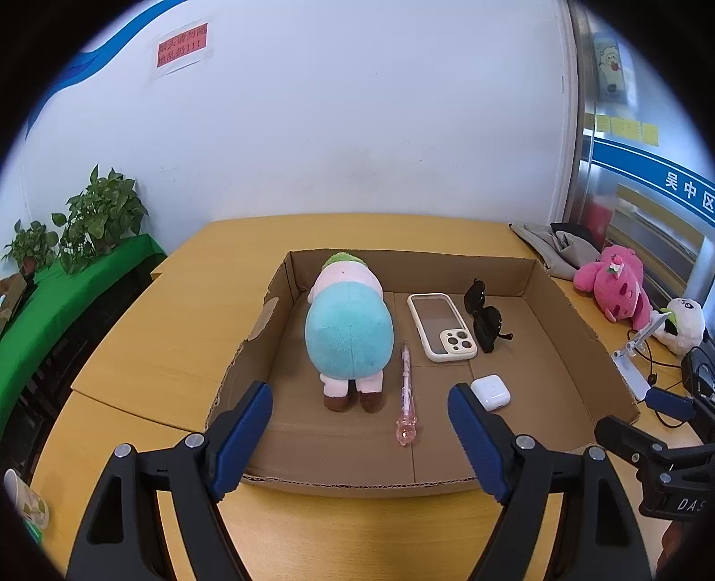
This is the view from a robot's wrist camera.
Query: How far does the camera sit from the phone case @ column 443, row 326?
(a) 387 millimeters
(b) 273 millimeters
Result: (a) 387 millimeters
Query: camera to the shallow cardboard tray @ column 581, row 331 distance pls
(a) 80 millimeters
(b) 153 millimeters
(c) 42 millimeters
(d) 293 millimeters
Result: (d) 293 millimeters
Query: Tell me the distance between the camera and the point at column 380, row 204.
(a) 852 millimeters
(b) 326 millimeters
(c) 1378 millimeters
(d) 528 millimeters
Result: (a) 852 millimeters
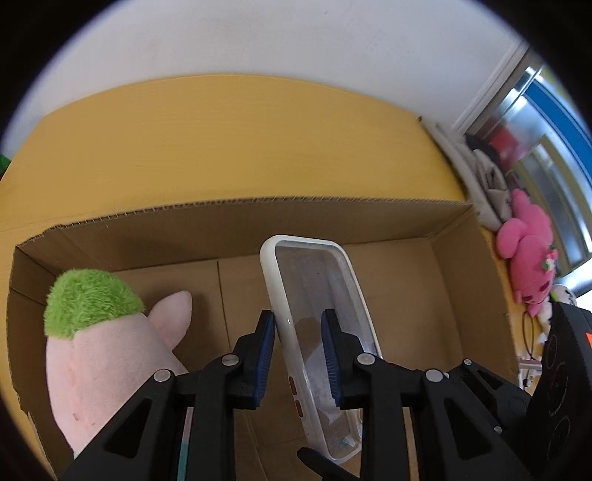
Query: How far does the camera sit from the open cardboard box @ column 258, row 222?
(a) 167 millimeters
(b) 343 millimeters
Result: (a) 167 millimeters
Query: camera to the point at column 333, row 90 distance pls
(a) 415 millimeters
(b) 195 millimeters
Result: (a) 415 millimeters
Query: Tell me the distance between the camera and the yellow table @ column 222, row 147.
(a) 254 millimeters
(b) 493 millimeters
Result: (a) 254 millimeters
